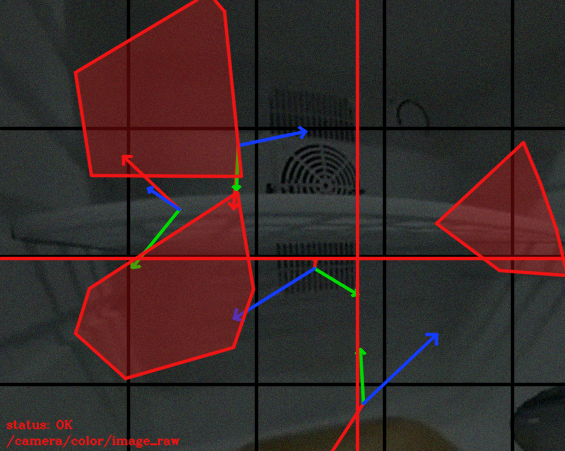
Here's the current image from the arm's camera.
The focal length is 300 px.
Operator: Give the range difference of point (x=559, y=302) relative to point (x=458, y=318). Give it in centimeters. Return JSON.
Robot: {"value_cm": -10.7}
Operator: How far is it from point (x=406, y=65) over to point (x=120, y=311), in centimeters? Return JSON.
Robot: {"value_cm": 34.5}
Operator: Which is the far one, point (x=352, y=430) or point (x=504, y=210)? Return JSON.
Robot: {"value": "point (x=504, y=210)"}
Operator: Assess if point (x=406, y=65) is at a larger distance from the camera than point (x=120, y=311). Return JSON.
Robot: {"value": true}
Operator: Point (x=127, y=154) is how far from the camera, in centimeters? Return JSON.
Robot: {"value_cm": 24.1}
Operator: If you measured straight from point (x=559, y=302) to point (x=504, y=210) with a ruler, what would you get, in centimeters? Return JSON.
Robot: {"value_cm": 10.7}
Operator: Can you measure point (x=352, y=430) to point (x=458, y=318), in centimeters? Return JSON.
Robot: {"value_cm": 19.9}
